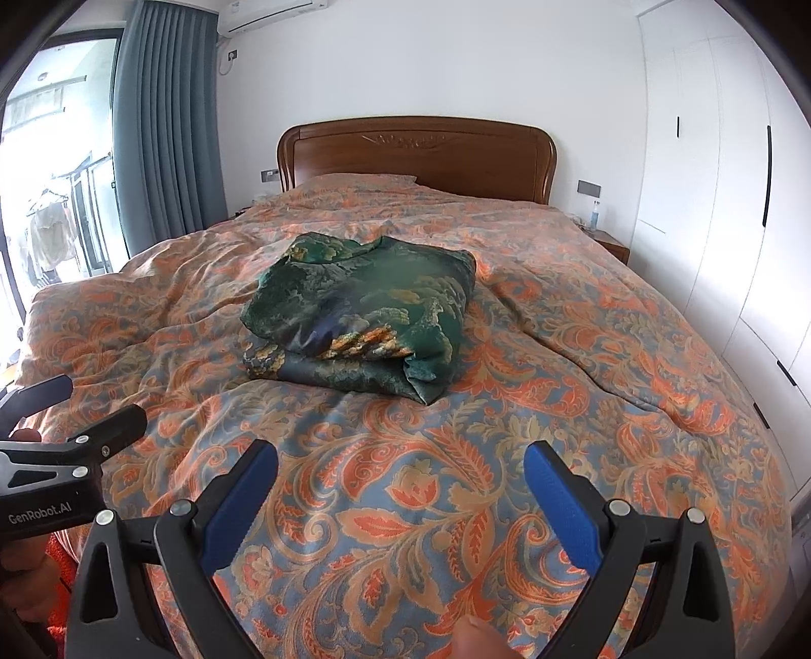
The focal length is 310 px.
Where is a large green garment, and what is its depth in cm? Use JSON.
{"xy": [342, 314], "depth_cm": 32.2}
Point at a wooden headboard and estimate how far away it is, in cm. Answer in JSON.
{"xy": [460, 156], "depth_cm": 155.6}
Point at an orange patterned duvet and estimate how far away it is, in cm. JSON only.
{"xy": [401, 520], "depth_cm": 21.3}
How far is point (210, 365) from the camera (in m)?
0.392
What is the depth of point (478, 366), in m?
0.381
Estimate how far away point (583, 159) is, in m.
1.460
